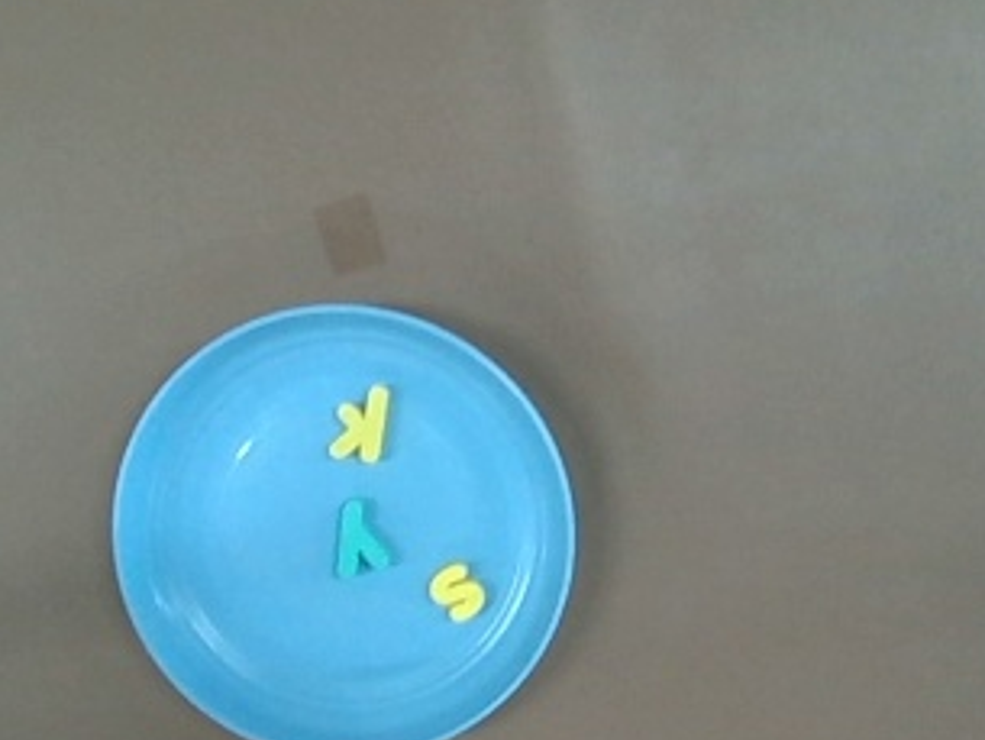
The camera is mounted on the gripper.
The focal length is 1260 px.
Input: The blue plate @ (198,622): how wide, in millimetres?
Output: Around 199mm, I'd say.
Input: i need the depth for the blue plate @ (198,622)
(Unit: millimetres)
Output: It's 558mm away.
